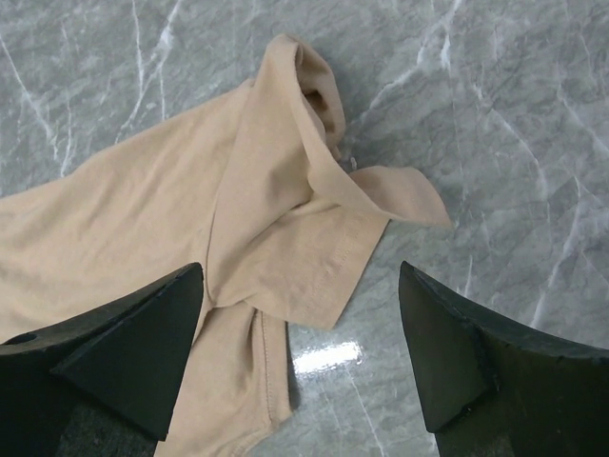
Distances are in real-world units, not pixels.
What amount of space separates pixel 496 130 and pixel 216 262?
0.214 meters

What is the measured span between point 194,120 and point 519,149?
233 millimetres

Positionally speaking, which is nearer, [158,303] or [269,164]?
[158,303]

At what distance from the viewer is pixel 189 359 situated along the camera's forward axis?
0.298 meters

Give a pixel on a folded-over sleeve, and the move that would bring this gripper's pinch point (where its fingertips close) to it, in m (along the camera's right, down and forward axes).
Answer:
[285,228], offset (-0.014, -0.017, 0.125)

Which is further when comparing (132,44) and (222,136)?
(132,44)

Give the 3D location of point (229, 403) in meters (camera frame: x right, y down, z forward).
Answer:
(-0.064, 0.137, 0.288)

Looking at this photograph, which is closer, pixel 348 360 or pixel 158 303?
pixel 158 303

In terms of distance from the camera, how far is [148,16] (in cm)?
30.4

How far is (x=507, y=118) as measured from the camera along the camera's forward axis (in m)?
0.234

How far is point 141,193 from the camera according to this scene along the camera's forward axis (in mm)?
307

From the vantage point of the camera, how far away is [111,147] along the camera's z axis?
12.37 inches

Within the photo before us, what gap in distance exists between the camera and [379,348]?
10.12 inches

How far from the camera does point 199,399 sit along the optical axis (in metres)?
0.295

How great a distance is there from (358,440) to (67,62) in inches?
15.46

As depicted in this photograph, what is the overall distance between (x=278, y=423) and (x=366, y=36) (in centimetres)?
28.6

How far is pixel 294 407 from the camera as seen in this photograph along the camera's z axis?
27.4 centimetres

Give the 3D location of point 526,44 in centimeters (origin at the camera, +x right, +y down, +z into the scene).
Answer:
(13.4, -11.4, 23.1)
